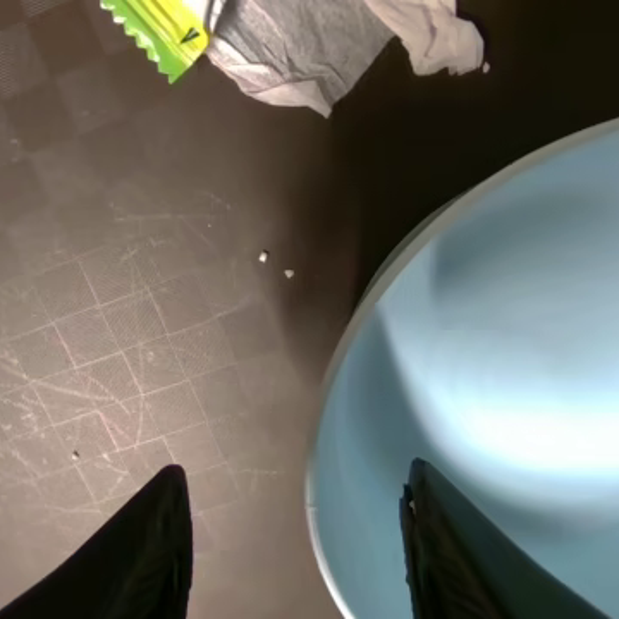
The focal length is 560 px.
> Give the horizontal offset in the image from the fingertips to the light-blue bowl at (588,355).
76 millimetres right
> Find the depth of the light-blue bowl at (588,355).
139 millimetres
